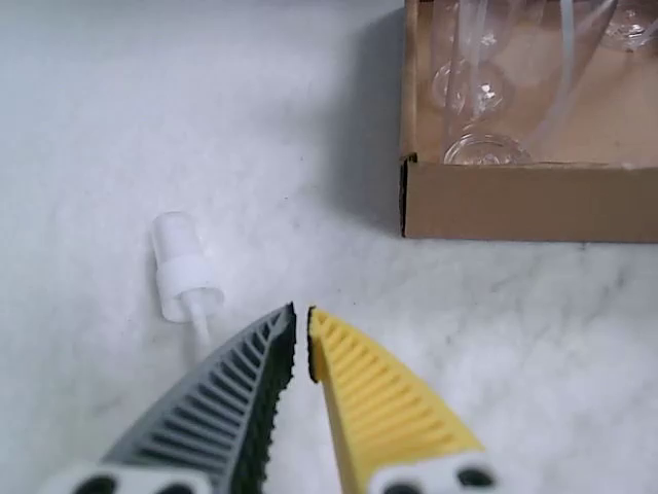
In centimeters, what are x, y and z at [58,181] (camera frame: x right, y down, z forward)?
(-12.7, -3.1, 21.8)

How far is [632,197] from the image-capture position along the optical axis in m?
0.145

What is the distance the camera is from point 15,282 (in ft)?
0.635

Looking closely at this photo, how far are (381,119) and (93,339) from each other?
151 millimetres

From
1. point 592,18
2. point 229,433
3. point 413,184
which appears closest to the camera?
point 229,433

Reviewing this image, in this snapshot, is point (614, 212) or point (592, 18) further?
point (592, 18)

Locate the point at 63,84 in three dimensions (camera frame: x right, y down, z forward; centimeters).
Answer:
(-14.4, -8.8, 25.1)

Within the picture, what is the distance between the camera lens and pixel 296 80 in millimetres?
231

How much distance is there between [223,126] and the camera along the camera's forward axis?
222mm

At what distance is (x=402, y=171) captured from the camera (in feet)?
0.481

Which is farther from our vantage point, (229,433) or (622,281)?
(622,281)

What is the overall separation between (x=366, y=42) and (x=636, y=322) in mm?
175

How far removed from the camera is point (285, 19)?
0.835 feet

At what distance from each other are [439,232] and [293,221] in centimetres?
5.9

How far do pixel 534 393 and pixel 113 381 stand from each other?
145 mm

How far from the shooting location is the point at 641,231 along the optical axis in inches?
6.33

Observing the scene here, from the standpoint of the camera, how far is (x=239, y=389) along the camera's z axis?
0.317 ft

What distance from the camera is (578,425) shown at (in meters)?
0.143

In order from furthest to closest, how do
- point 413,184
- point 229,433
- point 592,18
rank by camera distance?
point 592,18 > point 413,184 > point 229,433

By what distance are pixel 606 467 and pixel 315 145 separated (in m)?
0.159

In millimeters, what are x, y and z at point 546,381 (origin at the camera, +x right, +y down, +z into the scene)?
(70, 43, 150)

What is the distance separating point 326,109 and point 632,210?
13.2cm

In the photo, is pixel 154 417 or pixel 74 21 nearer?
pixel 154 417
